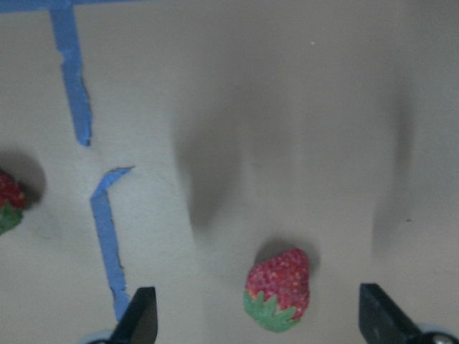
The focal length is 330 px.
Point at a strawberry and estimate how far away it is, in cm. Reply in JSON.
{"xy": [276, 295], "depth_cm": 14.8}
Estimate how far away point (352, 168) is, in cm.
15.3
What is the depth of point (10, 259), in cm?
18.0
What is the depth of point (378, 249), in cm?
17.0
